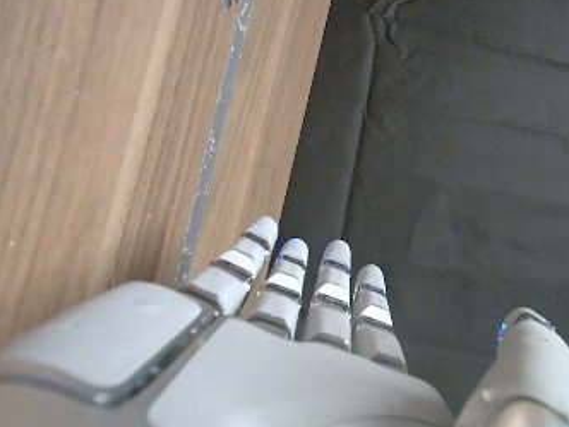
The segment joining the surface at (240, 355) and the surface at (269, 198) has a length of 14.0 in.
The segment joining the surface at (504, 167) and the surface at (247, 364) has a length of 19.9 in.
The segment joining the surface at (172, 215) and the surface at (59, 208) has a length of 3.1 in.
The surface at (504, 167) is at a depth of 18.4 in.
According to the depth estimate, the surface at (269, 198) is 16.7 in from the camera.
